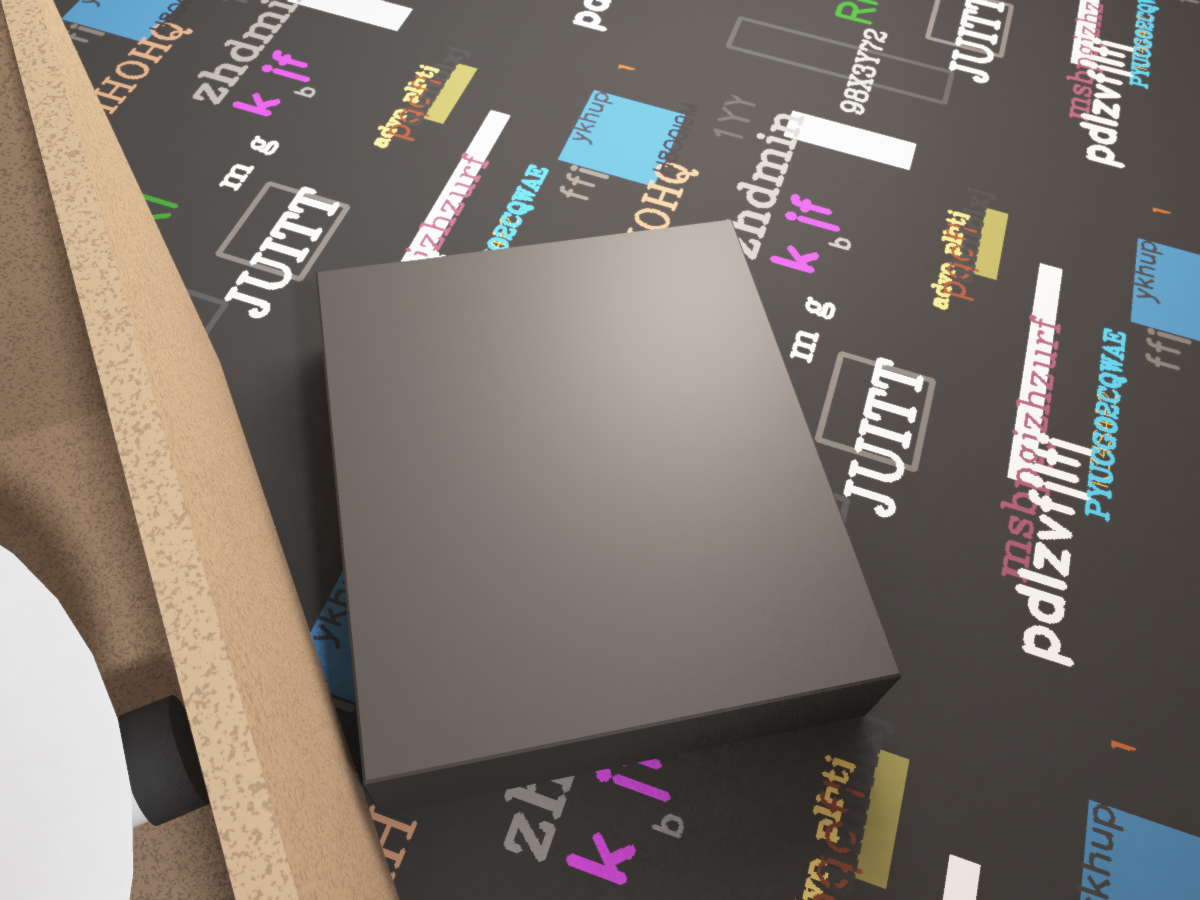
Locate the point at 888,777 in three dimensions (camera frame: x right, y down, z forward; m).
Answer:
(0.087, 0.099, 0.309)

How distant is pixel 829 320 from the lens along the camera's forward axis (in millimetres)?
399

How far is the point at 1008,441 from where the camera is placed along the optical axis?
14.73 inches

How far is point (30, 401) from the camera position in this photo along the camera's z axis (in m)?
0.34

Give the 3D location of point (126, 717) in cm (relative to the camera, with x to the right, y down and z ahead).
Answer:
(-12.1, 6.8, 26.0)

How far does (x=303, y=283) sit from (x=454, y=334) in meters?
0.09

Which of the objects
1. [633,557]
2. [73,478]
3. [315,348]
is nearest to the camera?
[633,557]

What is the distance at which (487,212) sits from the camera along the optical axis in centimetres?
42.0

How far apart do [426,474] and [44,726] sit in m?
0.13

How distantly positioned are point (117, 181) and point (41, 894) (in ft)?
0.51

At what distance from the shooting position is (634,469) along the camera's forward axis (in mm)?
315

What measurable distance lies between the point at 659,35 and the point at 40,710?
40.0cm

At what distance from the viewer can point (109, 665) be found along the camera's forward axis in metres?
0.31

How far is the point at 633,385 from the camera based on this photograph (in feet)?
1.08

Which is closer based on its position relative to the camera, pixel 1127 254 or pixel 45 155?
pixel 45 155

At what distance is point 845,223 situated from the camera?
42.6 cm

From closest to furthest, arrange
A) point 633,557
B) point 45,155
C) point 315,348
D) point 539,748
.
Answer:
point 45,155 < point 539,748 < point 633,557 < point 315,348

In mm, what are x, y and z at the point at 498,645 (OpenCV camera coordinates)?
(-28, 54, 283)

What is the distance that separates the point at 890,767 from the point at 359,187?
0.30 m

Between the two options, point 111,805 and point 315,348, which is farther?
point 315,348

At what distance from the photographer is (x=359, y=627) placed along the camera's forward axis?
0.932ft

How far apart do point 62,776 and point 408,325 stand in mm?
180

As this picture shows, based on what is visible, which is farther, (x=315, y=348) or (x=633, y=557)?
(x=315, y=348)
